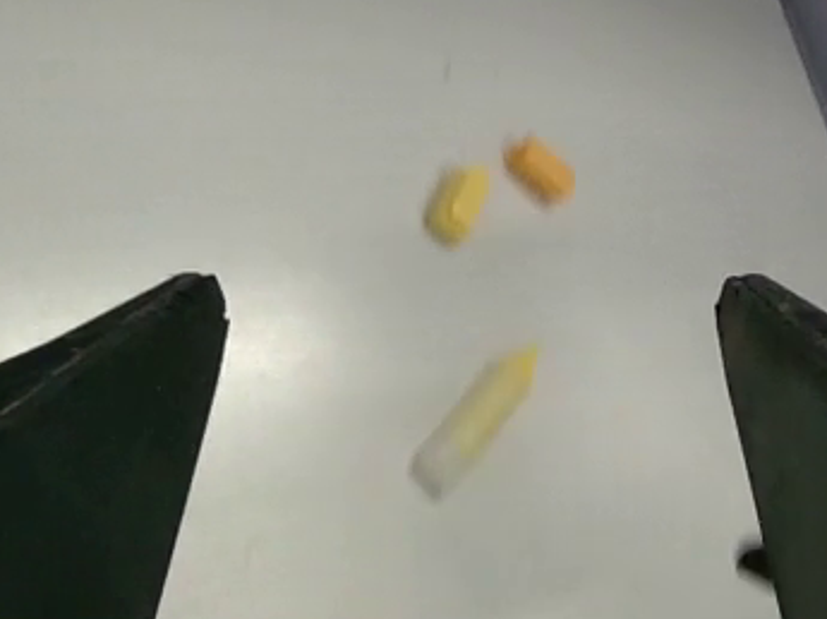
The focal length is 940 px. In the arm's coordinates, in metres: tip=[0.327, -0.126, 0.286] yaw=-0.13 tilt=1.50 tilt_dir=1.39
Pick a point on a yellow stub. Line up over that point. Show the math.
Yellow stub: pixel (459, 197)
Spot straight below the gripper: (18, 577)
Error right in the picture ≈ 0.169 m
Error up in the picture ≈ 0.217 m
Picture right, in the arm's axes = (cos(yaw), sin(yaw)) = (cos(-0.13), sin(-0.13)) = (0.992, -0.130)
Picture up, in the arm's axes = (-sin(yaw), cos(yaw)) = (0.130, 0.992)
Move = error right × picture right + error up × picture up = 0.169 × (0.992, -0.130) + 0.217 × (0.130, 0.992) = (0.196, 0.193) m
Target = tip + move = (0.327, -0.126) + (0.196, 0.193) = (0.523, 0.067) m
Distance to move = √(0.196² + 0.193²) = 0.275 m
Lined up before the move (within 0.02 m)? 0.275 ≥ 0.02, so no
